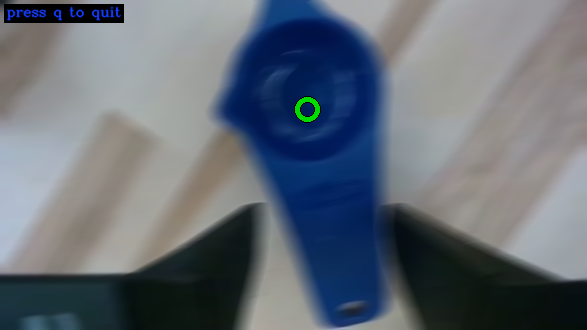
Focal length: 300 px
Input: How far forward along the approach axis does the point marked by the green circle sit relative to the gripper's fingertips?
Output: 2.3 centimeters
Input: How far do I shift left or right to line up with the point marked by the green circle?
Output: left: 0.6 centimeters
